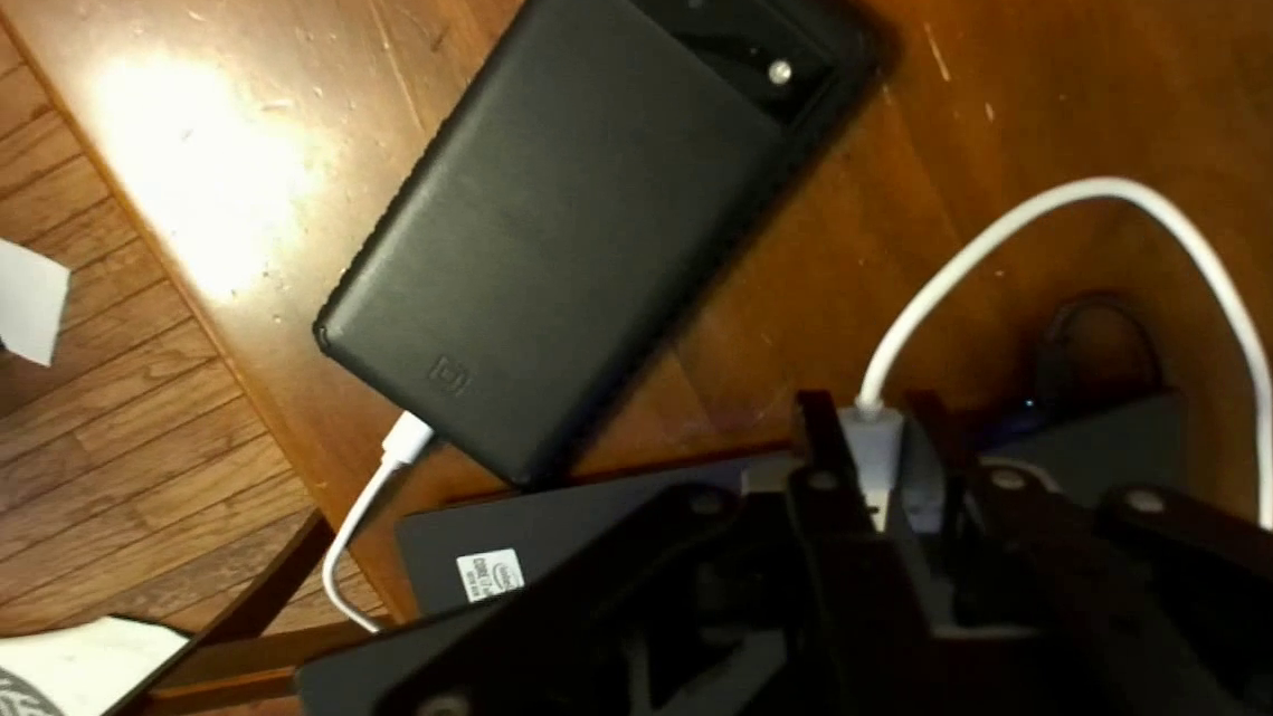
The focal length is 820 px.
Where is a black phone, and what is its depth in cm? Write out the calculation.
Pixel: (677, 68)
Edge pixels: (467, 91), (716, 270)
Apparent size = √((716 - 467)² + (270 - 91)²) = 307 px
Real size ≈ 7.9 cm
Depth = focal length · real size / apparent size = 820 · 7.9 / 307 = 21.1 cm
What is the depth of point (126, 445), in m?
1.024
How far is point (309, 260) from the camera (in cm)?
23.8
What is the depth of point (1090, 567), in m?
0.099
